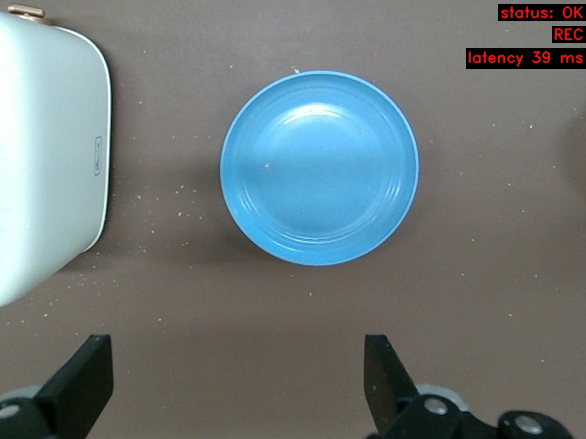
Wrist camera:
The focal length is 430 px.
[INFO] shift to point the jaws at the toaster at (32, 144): Left by 15.4 cm / up by 7.7 cm.
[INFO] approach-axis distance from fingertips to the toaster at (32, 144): 14.0 cm.
